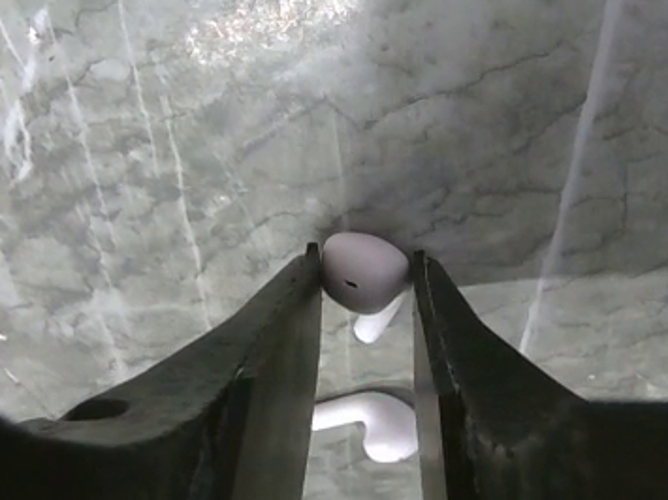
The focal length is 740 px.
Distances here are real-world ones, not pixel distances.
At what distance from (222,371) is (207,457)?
1.9cm

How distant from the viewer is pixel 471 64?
0.379 feet

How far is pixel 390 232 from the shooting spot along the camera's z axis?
0.146 metres

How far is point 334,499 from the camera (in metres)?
0.228

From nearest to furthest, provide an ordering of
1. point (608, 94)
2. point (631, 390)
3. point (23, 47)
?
point (608, 94) → point (23, 47) → point (631, 390)

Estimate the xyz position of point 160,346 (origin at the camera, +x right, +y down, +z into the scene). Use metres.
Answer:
(-0.044, 0.024, 0.194)

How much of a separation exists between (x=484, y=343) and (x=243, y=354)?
31mm

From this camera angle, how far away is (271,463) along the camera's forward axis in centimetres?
10.4

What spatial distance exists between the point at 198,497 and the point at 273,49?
0.255ft

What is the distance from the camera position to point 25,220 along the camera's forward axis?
173mm

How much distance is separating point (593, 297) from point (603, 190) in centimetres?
2.8

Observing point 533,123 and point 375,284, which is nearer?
point 533,123

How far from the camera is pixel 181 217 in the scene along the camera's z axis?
0.158 metres

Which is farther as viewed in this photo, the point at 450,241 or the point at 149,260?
the point at 149,260

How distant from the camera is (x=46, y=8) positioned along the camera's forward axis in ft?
0.425

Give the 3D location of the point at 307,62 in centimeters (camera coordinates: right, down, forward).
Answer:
(-0.4, -3.2, 12.3)

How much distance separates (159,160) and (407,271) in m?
0.054

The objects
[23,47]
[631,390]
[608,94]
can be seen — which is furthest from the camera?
[631,390]

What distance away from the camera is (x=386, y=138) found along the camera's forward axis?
0.130 m

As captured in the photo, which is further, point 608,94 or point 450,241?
point 450,241

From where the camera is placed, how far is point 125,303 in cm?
18.5

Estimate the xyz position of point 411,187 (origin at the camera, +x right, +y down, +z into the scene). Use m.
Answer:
(0.014, -0.012, 0.137)

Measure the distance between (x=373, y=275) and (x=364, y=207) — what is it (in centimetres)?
1.3
